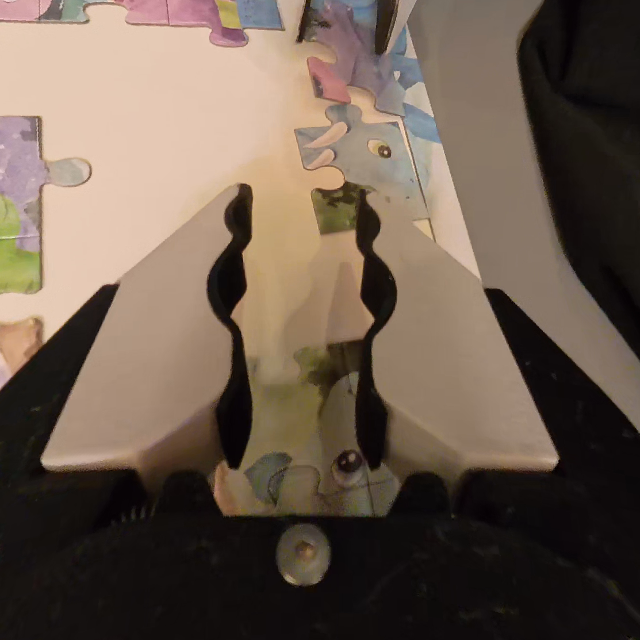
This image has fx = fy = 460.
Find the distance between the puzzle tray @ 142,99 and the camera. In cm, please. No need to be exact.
around 16 centimeters
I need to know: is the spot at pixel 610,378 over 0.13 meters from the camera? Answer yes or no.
yes
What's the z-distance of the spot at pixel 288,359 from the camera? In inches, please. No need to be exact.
around 6 inches
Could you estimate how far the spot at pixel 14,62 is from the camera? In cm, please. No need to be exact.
around 15 centimeters
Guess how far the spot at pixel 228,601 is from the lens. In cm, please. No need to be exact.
around 5 centimeters
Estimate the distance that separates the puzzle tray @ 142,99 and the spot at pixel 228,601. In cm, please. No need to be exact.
around 17 centimeters
